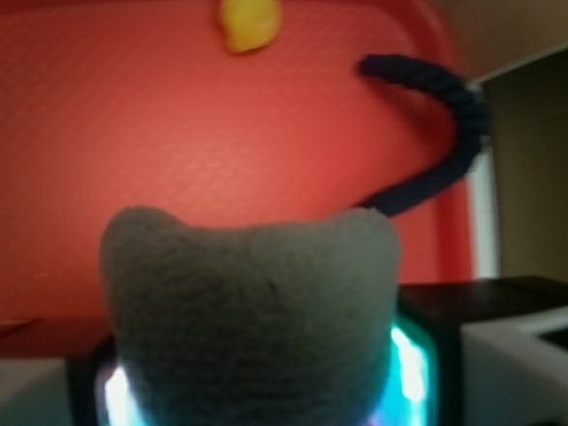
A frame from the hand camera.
Report the point-to-point distance between the red tray near [115, 132] and pixel [309, 88].
Answer: 11.4cm.
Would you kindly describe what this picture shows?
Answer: A blurry close-up shows a fuzzy gray object in front of the camera, above a red tray that holds a curved piece of dark rope and a small yellow object.
Give me the range from the camera to the red tray near [115, 132].
Answer: 16.3cm.
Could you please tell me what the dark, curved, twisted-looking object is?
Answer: A piece of dark rope
How far does the camera sit from pixel [368, 71]?
Answer: 19.9cm.
